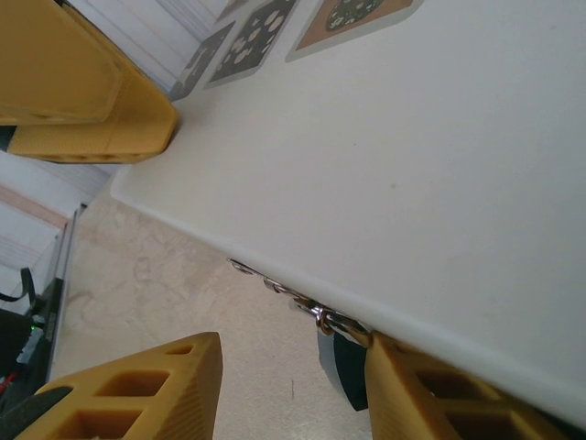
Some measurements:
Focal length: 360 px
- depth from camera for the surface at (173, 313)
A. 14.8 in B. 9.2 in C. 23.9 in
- B
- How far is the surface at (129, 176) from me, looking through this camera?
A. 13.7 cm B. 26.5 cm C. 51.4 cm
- A
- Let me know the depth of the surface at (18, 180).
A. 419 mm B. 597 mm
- B
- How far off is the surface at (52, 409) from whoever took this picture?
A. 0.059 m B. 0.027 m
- A
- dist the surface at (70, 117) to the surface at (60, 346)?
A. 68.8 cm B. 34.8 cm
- B
